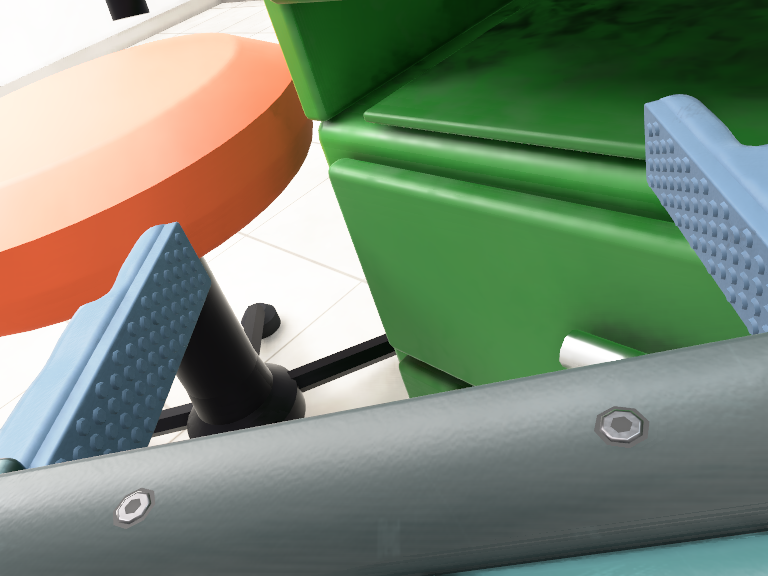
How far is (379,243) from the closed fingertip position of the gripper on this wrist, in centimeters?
30.6

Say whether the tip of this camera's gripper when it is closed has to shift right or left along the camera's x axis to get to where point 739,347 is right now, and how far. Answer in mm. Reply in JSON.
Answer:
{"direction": "right", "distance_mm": 29}

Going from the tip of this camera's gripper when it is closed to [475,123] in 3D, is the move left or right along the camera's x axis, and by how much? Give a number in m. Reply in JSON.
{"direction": "right", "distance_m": 0.047}

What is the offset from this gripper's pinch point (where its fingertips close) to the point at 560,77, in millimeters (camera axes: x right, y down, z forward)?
(101, -106, 227)

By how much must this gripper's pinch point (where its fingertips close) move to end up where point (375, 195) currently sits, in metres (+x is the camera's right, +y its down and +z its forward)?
(-0.011, -0.041, 0.271)

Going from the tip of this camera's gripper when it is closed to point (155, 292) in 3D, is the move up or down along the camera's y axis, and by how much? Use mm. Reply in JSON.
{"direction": "down", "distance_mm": 22}

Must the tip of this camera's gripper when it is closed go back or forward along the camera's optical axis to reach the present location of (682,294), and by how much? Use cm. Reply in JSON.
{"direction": "forward", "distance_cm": 14.2}

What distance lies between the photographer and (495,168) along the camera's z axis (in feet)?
1.205

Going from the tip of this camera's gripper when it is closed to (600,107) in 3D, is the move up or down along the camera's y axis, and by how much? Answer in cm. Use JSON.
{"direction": "up", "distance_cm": 7.5}

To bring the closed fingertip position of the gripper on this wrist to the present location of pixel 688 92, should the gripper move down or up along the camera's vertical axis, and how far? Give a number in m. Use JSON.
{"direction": "up", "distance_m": 0.079}

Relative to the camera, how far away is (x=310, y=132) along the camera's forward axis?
0.617 metres

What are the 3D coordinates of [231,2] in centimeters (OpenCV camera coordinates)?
(-96.1, -179.9, 395.5)

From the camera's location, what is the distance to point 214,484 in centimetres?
6.6

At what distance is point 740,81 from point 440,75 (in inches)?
7.51

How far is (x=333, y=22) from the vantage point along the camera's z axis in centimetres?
44.2

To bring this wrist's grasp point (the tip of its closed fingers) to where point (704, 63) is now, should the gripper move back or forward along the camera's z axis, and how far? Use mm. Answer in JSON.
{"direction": "forward", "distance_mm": 190}

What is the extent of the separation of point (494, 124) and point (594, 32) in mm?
132

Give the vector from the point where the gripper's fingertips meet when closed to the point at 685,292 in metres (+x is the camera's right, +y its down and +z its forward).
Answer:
(0.135, 0.023, 0.140)

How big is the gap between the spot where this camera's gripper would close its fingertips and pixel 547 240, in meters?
0.200

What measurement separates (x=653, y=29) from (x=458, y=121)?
0.146 metres
